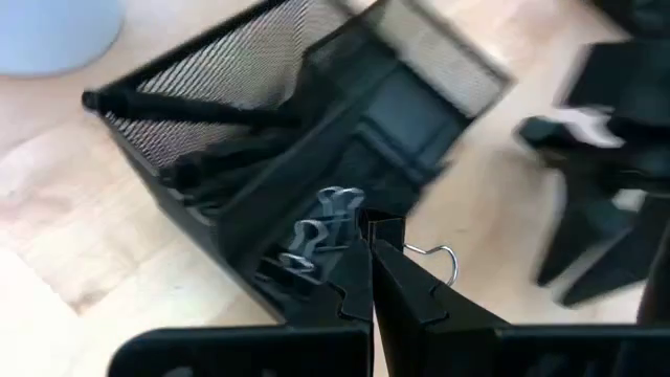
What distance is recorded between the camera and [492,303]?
0.723 feet

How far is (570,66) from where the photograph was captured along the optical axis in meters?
0.339

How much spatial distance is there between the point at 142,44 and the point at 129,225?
0.124m

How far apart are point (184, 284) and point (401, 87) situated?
0.665 feet

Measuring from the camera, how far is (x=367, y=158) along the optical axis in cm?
19.6

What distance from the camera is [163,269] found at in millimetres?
178

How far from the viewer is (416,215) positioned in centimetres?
23.0

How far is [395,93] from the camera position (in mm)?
259

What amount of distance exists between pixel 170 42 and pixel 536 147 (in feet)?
0.879

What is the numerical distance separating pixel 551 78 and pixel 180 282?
0.359 metres

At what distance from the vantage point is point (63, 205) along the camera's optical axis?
177 mm

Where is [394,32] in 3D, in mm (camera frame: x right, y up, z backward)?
(42, 118, -252)

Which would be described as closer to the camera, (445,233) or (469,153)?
(445,233)

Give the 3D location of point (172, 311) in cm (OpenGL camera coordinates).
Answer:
(-8.5, -6.1, -17.3)

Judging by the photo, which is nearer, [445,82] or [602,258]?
[602,258]

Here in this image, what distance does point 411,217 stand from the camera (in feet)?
0.749

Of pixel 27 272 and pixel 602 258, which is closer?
pixel 27 272

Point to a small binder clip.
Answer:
(388, 230)
